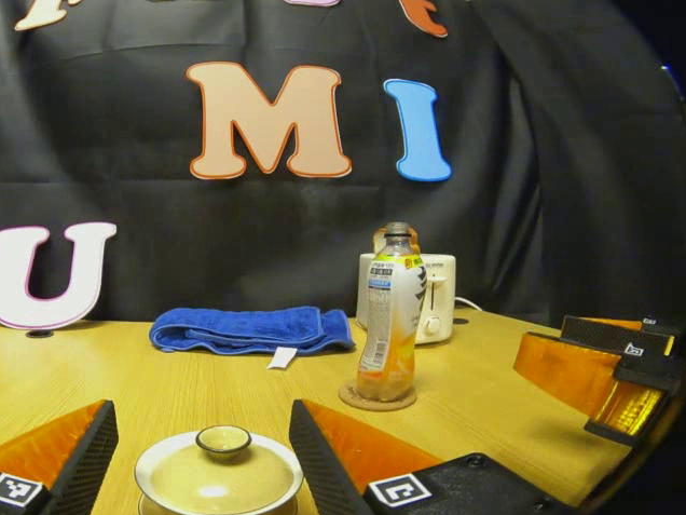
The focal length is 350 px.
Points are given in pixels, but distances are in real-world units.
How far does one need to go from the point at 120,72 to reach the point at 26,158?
353 mm

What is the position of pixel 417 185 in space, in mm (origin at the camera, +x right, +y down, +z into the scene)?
(207, -206, 883)

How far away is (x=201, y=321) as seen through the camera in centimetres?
57.1

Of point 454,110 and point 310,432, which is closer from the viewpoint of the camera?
point 310,432

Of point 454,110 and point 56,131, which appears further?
point 454,110

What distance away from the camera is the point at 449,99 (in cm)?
89.8

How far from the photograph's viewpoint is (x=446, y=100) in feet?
2.933

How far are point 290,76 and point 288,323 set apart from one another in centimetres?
64.2

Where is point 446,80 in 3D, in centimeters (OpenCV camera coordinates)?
(36.9, -57.5, 89.5)

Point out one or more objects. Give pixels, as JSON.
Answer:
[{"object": "small round knob", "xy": [223, 442]}]

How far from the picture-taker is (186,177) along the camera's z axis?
69.7cm

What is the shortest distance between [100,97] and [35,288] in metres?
0.579

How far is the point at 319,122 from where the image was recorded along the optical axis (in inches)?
30.26

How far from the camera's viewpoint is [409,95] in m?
0.851

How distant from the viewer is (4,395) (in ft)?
0.679

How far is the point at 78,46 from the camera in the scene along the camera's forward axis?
55.0 centimetres

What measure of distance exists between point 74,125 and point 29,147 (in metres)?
0.145

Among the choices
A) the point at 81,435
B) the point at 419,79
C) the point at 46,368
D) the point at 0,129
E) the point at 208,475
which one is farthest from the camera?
the point at 419,79
